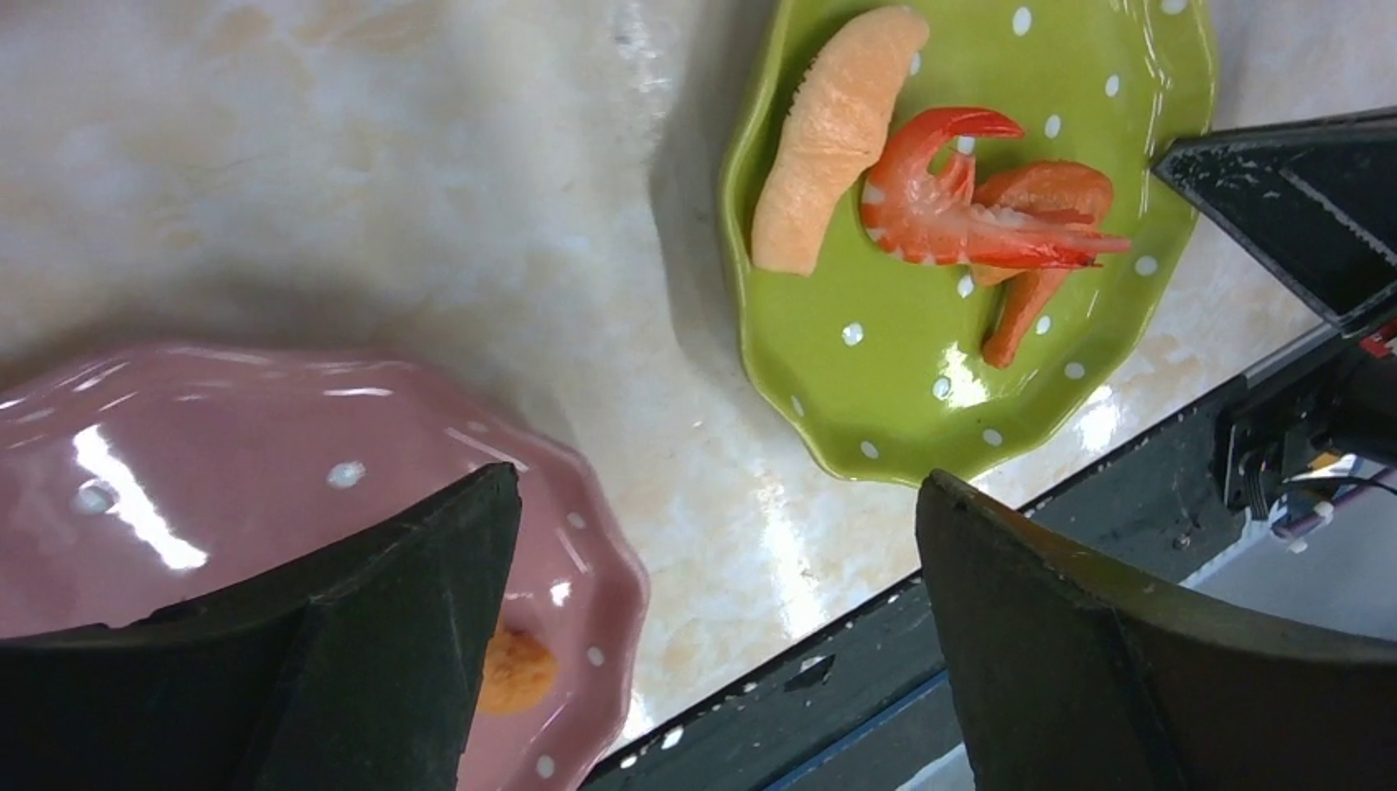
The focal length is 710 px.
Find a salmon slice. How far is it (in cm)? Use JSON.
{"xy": [845, 94], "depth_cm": 18.5}
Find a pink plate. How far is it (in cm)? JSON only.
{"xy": [201, 460], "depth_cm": 16.1}
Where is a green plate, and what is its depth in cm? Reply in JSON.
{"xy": [1097, 70], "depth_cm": 23.6}
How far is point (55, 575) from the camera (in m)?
0.16
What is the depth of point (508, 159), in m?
0.18
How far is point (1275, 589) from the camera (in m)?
0.46
